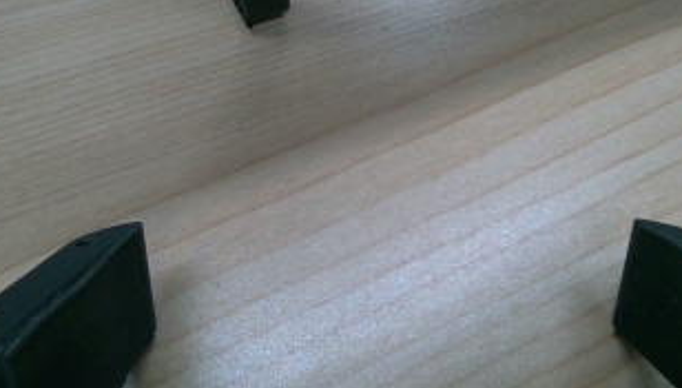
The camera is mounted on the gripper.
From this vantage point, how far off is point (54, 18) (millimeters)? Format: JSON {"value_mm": 167}
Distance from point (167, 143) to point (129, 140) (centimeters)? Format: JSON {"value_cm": 1.2}
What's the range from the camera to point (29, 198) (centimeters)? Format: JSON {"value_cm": 13.5}
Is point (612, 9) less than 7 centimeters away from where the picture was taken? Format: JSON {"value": false}
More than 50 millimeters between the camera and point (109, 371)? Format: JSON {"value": true}
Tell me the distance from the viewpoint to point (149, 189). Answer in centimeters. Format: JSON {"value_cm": 13.6}
